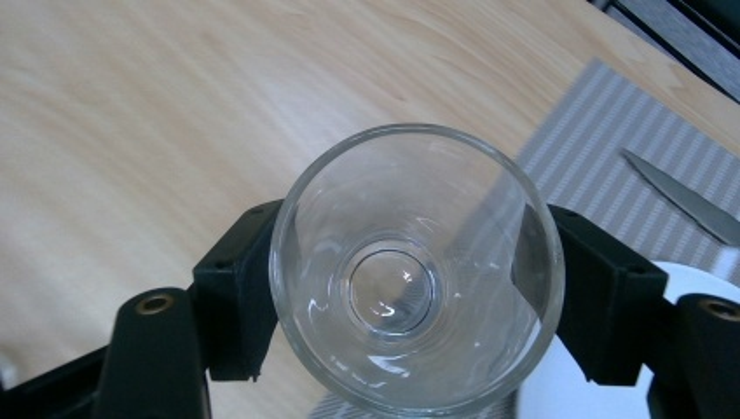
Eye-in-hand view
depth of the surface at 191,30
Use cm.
27.3 centimeters
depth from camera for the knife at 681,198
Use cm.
27.1 centimeters
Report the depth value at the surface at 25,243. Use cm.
21.8 centimeters
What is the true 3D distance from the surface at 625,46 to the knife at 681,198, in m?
0.135 meters
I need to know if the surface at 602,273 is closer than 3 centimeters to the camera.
no
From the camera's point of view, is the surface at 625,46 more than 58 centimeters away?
no
